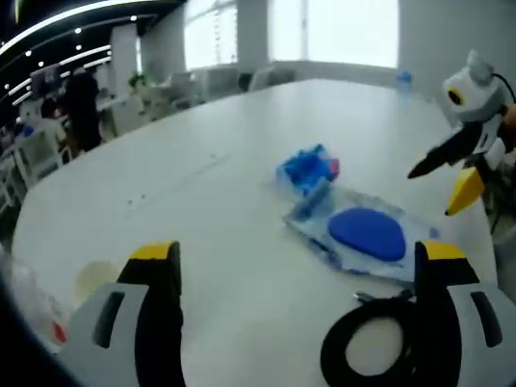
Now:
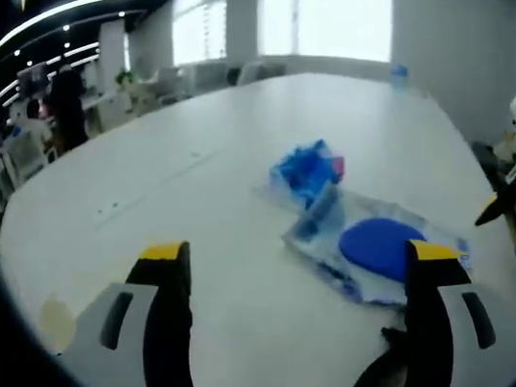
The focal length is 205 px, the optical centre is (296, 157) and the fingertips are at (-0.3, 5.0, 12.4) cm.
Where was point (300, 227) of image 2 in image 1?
[298, 211]
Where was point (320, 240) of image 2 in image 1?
[313, 221]
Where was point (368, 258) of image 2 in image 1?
[349, 237]
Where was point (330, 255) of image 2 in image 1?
[320, 233]
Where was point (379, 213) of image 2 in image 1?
[363, 204]
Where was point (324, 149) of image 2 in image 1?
[323, 152]
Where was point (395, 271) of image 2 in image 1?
[372, 249]
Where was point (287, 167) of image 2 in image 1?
[290, 166]
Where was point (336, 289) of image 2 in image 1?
[322, 258]
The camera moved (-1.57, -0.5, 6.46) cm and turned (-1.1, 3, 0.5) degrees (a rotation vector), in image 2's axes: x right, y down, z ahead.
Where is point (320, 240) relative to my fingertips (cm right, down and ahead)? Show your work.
In image 1: (313, 221)
Lens distortion: small
Without the rotation = (313, 221) rotated by (1.1, -3, -0.5) degrees = (303, 216)
Shift in y = 216 − 240 = -24 px
Pixels from centre = 216 − 157 = 59 px
Depth = (focal length × move down − pixels from centre × move ahead) / shift = (205 × (-0.5) − 59 × 6.46) / (-24) = (-102.5 − 381.14) / (-24) = -483.64 / (-24) = 20.2 cm
Right of the camera ≈ 2.5 cm
Down from the camera ≈ 8.6 cm
Offset = (right, down, depth) − fingertips = (2.5, 8.6, 20.2) − (-0.3, 5.0, 12.4) = (2.8, 3.6, 7.8) cm
Between the fingers? no
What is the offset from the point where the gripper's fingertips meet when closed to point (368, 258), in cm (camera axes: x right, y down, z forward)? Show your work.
In image 1: (349, 237)
Lens distortion: too large to triangulate
Estimated depth ≈ 17.4 cm
Right of the camera ≈ 7.0 cm
Down from the camera ≈ 9.9 cm
Offset = (right, down, depth) − fingertips = (7.0, 9.9, 17.4) − (-0.3, 5.0, 12.4) = (7.3, 4.9, 5.0) cm
Between the fingers? no
